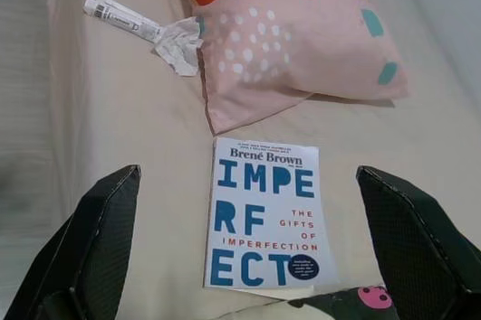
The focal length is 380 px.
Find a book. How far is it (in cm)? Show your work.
Position in the image: (264, 214)
Endpoints: (210, 214), (324, 223)
Apparent size = sqrt((324 - 210)^2 + (223 - 214)^2) = 114 px
True size: about 14.7 cm
Distance = focal length * true size / apparent size = 380 * 14.7 / 114 = 49.0 cm
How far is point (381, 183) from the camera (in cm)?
9.8
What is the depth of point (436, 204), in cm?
8.5
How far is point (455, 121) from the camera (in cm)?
81.7
